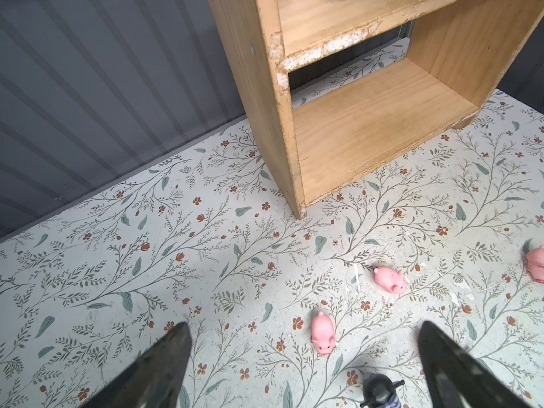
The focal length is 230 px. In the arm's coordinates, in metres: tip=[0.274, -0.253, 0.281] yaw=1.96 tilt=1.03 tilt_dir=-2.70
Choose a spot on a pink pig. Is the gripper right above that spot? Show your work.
Pink pig: pixel (388, 278)
Where the gripper would land: (320, 351)
Gap right in the image: about 0.105 m
Gap up in the image: about 0.085 m
Image right, in the arm's axes = (cos(yaw), sin(yaw)) = (cos(1.96), sin(1.96)) = (-0.379, 0.925)
Image up, in the arm's axes = (-sin(yaw), cos(yaw)) = (-0.925, -0.379)
Move = gap right * image right + gap up * image up = 0.105 * (-0.379, 0.925) + 0.085 * (-0.925, -0.379) = (-0.118, 0.065) m
Goal = tip + move = (0.274, -0.253) + (-0.118, 0.065) = (0.156, -0.188) m
Distance to move = sqrt((-0.118)^2 + 0.065^2) = 0.135 m
Lined up (within 0.02 m)? 0.135 >= 0.02, so no
